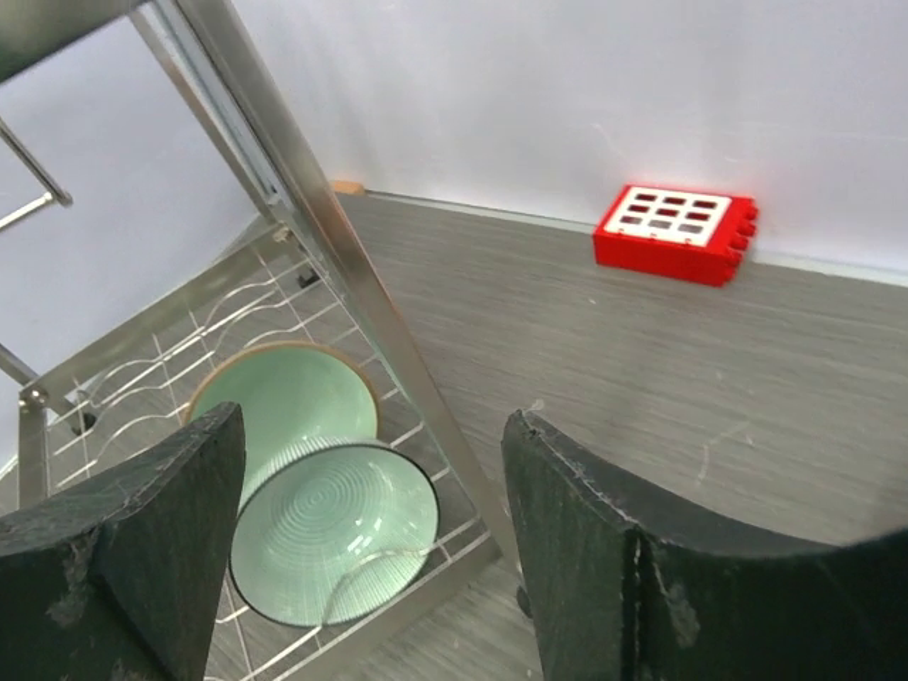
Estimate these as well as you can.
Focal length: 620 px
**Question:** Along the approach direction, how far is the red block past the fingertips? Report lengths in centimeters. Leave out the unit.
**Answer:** 26.5

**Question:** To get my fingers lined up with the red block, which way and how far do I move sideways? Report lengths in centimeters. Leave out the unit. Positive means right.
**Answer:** 21.7

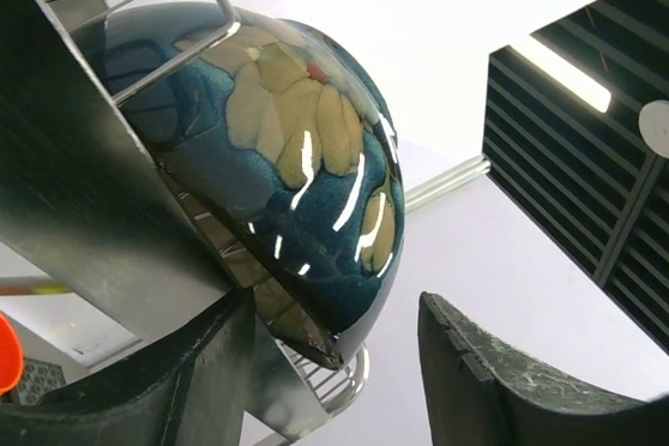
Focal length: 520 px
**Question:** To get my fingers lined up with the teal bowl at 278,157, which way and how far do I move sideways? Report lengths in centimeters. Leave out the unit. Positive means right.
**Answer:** -1.1

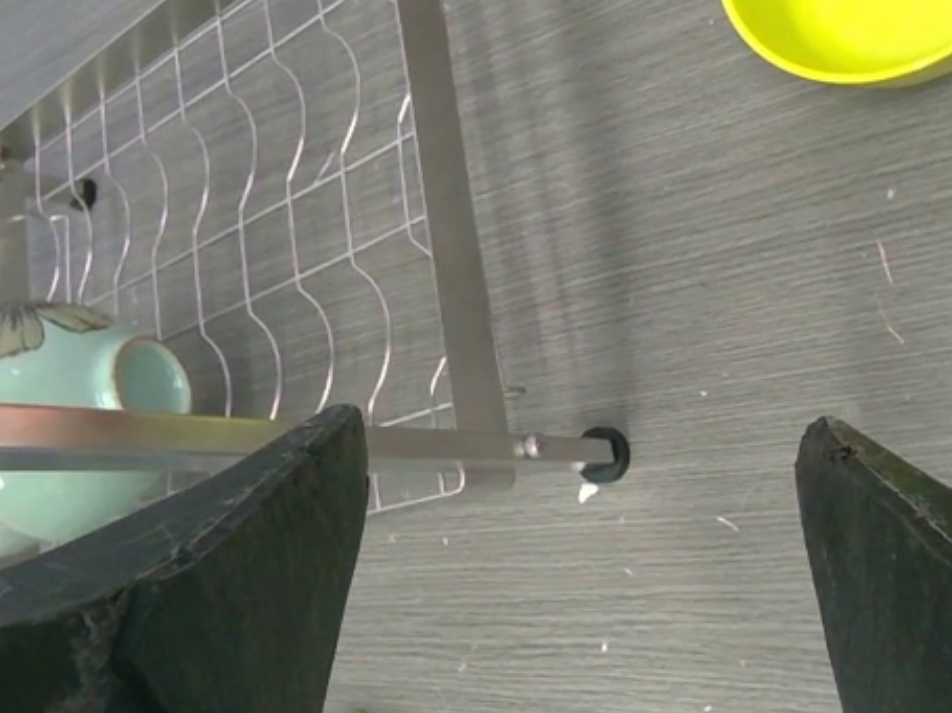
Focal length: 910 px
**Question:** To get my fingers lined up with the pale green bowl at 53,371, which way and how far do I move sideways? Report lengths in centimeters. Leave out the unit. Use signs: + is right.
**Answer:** -24.0

